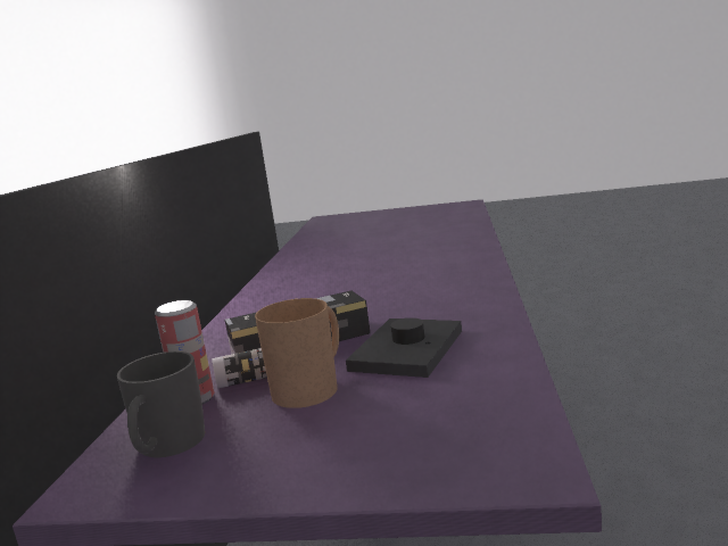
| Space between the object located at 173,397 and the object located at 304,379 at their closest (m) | 0.086 |
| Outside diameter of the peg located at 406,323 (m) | 0.047 |
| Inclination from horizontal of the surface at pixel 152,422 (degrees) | 87 |
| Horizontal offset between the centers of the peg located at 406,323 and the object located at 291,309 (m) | 0.179 |
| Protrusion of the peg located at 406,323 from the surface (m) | 0.023 |
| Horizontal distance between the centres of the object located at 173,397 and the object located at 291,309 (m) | 0.175 |
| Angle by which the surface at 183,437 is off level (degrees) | 85 |
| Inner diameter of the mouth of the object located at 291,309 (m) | 0.089 |
